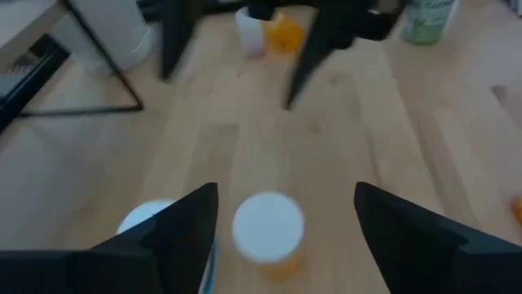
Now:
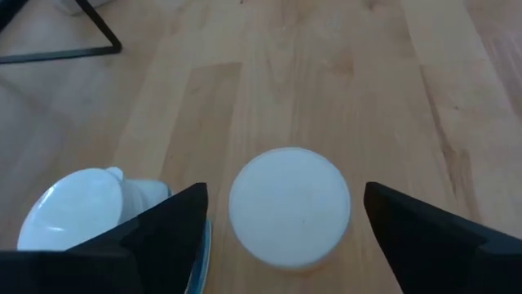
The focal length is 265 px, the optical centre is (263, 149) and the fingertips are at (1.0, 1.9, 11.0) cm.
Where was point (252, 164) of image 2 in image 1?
[245, 204]
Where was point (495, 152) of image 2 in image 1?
[413, 190]
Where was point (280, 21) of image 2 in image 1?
[269, 92]
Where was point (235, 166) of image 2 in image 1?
[234, 203]
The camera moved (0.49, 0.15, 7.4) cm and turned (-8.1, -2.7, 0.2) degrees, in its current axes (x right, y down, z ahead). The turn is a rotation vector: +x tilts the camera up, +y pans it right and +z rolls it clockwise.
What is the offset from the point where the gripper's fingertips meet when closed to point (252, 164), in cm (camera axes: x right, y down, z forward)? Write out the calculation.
Same point in image 1: (245, 204)
Lens distortion: small
Corrected for the turn = (245, 204) rotated by (8.1, 2.7, -0.2) degrees = (258, 166)
Shift in x = 258 - 252 = 6 px, too small to triangulate
Estimated depth ≈ 10.7 cm
Right of the camera = (x - centre x) · depth / focal length = (252 - 263) · 10.7 / 265 = -0.4 cm
Down from the camera = (y - centre y) · depth / focal length = (164 - 149) · 10.7 / 265 = 0.6 cm
From the fingertips = (right, down, depth) - fingertips = (-0.4, 0.6, 10.7) - (1.0, 1.9, 11.0) = (-1.4, -1.3, -0.3) cm
Would the fingertips close on that exact spot? maybe
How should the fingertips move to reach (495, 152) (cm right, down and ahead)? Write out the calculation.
Same point in image 1: (413, 190)
Lens distortion: small
Corrected for the turn = (413, 190) rotated by (8.1, 2.7, -0.2) degrees = (428, 152)
Shift in x = 428 - 495 = -67 px
Pixels from centre = 428 - 263 = 165 px
Depth = (focal length · move right - pixels from centre · move ahead) / shift = (265 · 0.49 - 165 · 7.4) / (-67) = (129.85 - 1221) / (-67) = -1091.15 / (-67) = 16.3 cm
Right of the camera ≈ 14.5 cm
Down from the camera ≈ 0.2 cm
From the fingertips = (right, down, depth) - fingertips = (14.5, 0.2, 16.3) - (1.0, 1.9, 11.0) = (13.5, -1.7, 5.3) cm
Would the fingertips close on that exact spot? no
